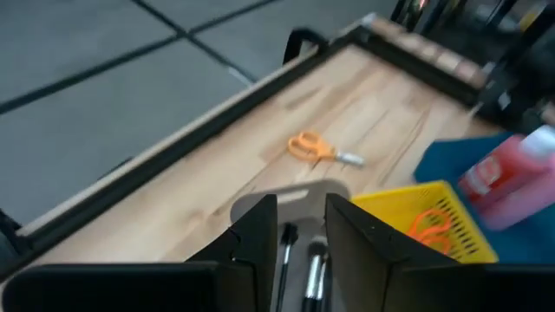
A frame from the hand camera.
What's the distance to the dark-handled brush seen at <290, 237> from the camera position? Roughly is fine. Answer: 35 cm.
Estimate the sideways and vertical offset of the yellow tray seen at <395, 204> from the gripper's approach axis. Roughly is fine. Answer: Right by 15 cm / down by 13 cm.
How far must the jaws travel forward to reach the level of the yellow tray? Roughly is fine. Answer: 24 cm.
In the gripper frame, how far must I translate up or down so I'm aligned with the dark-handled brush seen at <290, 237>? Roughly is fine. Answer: Down by 16 cm.
